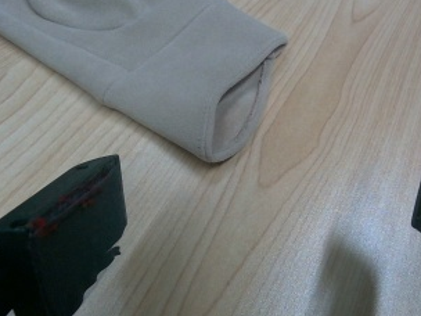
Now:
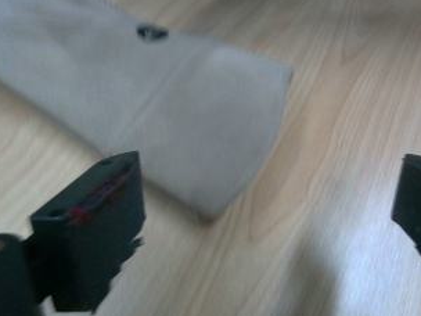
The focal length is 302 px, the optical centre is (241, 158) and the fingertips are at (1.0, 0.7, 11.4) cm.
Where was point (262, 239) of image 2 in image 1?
[272, 184]
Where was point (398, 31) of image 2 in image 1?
out of view
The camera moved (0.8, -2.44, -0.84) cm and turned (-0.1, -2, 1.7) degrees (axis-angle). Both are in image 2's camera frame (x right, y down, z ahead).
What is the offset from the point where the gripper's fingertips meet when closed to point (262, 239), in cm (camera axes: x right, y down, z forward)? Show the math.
Match in image 1: (272, 184)
Lens distortion: small
With the camera's turn undone = (272, 184) rotated by (0.1, 2, -1.7) degrees = (283, 182)
Shift in y = 182 - 239 = -57 px
Pixels from centre = 182 - 158 = 24 px
Depth = (focal length * move down - pixels from centre * move ahead) / shift = (302 * (-2.44) - 24 * (-0.84)) / (-57) = (-736.88 - (-20.16)) / (-57) = -716.72 / (-57) = 12.6 cm
Right of the camera = (x - centre x) * depth / focal length = (262 - 241) * 12.6 / 302 = 0.9 cm
Down from the camera = (y - centre y) * depth / focal length = (239 - 158) * 12.6 / 302 = 3.4 cm
From the fingertips = (right, down, depth) - fingertips = (0.9, 3.4, 12.6) - (1.0, 0.7, 11.4) = (-0.1, 2.7, 1.2) cm
Between the fingers? no
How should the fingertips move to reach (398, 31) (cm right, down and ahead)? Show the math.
Match in image 1: out of view, so can't triangulate
Depth by eye ≈ 20.3 cm
Right of the camera ≈ 10.7 cm
Down from the camera ≈ -8.6 cm
From the fingertips = (right, down, depth) - fingertips = (10.7, -8.6, 20.3) - (1.0, 0.7, 11.4) = (9.7, -9.3, 8.9) cm
Between the fingers? no
